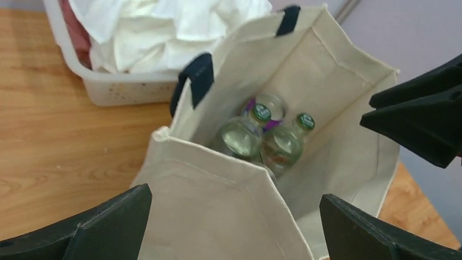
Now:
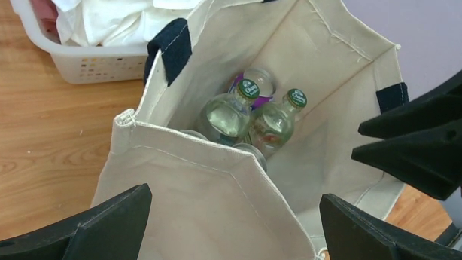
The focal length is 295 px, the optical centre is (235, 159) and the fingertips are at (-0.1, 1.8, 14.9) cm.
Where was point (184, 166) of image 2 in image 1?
[206, 178]
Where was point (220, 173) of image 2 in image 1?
[236, 186]
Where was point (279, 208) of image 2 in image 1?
[284, 218]
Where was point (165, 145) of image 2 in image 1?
[192, 159]
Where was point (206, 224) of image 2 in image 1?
[220, 235]
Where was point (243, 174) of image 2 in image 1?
[256, 187]
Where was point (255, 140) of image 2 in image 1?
[266, 160]
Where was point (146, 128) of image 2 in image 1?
[177, 143]
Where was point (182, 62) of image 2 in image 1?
[205, 89]
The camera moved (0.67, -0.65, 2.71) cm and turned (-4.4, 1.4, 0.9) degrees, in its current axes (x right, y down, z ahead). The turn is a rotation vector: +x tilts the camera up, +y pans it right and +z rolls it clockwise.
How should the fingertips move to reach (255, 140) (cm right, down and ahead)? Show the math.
Same point in image 1: (266, 160)
Lens distortion: small
Without the rotation = (266, 160) rotated by (4.4, -1.4, -0.9) degrees = (259, 137)
Disparity in x = 259 − 255 = 4 px, too small to triangulate
Estimated depth ≈ 39.1 cm
Right of the camera = (x − centre x) × depth ÷ focal length = (255 − 235) × 39.1 ÷ 295 = 2.7 cm
Down from the camera = (y − centre y) × depth ÷ focal length = (140 − 159) × 39.1 ÷ 295 = -2.5 cm
From the fingertips = (right, down, depth) − fingertips = (2.7, -2.5, 39.1) − (-0.1, 1.8, 14.9) = (2.8, -4.3, 24.2) cm
Between the fingers? no
